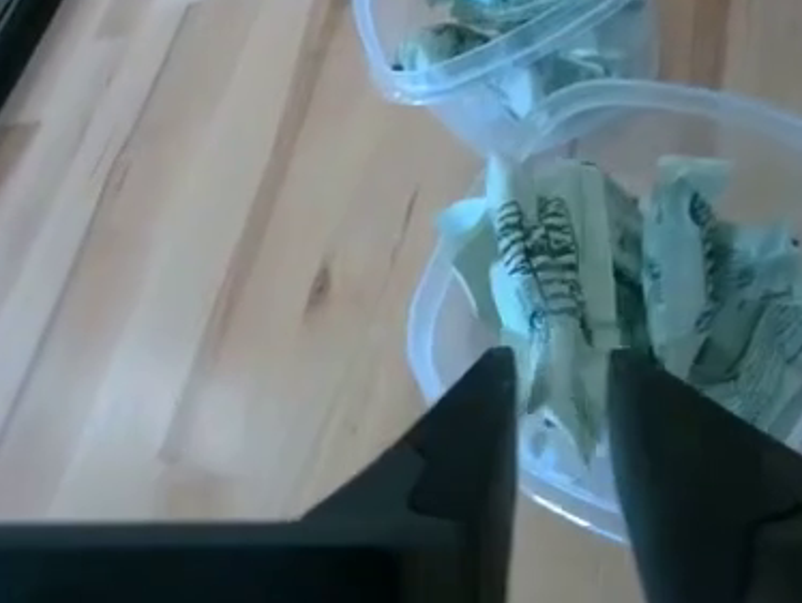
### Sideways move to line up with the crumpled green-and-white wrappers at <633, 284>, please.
Right by 0.017 m

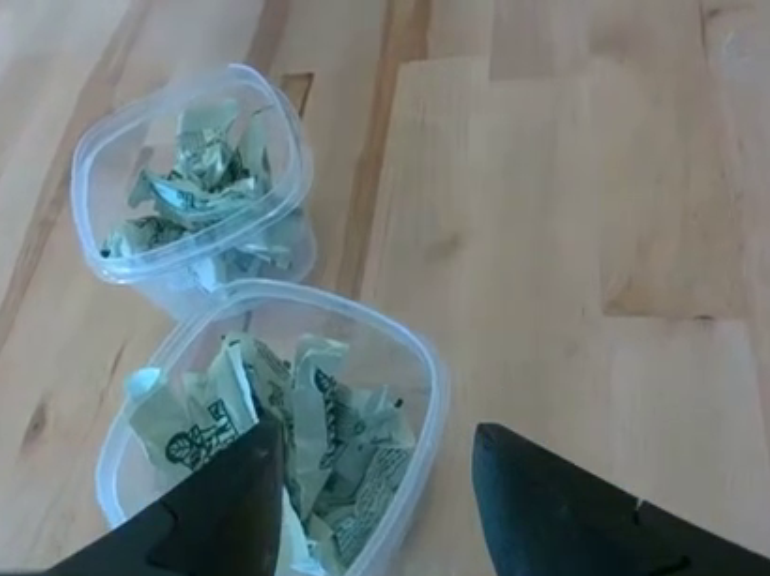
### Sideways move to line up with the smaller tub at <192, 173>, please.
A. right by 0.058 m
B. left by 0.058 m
B

